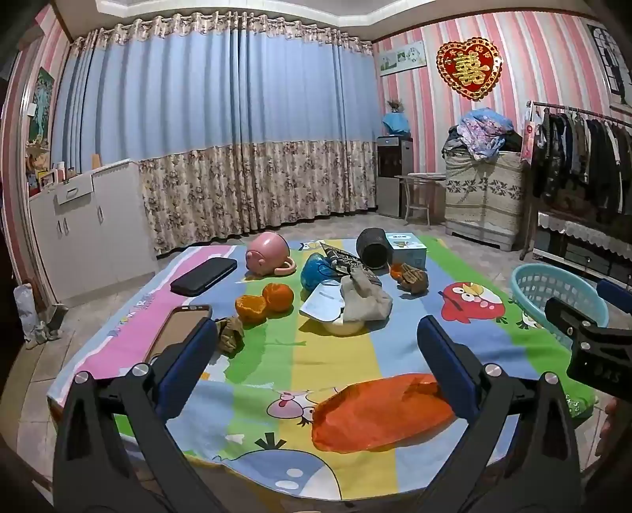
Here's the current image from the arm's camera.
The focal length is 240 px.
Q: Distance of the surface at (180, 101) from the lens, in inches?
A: 68
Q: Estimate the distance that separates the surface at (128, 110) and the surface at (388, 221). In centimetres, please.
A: 297
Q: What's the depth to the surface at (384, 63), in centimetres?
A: 255
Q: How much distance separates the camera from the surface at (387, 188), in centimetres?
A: 291
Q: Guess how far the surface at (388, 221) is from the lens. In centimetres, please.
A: 273
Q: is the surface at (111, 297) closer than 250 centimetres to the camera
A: Yes.
